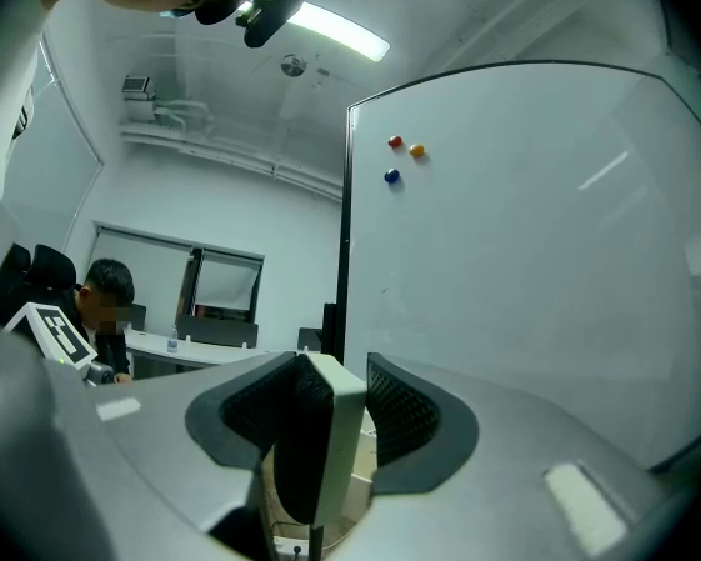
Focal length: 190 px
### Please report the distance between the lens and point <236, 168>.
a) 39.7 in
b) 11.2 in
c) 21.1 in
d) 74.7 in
d

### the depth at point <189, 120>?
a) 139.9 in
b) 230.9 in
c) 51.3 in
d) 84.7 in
c

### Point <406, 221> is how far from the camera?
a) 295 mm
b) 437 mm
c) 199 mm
a

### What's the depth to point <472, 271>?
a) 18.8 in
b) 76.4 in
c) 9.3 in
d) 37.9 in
c

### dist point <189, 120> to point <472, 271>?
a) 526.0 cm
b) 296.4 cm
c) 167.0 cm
b

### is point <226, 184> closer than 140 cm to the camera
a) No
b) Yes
a

